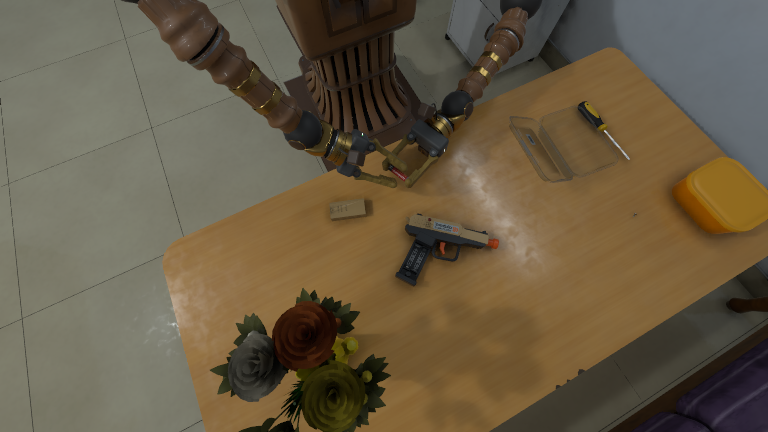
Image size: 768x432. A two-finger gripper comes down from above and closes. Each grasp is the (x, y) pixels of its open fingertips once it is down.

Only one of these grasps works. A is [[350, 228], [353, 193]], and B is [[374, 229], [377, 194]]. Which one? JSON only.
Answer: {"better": "A", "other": "misses"}

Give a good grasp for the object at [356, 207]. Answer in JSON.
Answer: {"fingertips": [[347, 198], [349, 223]]}

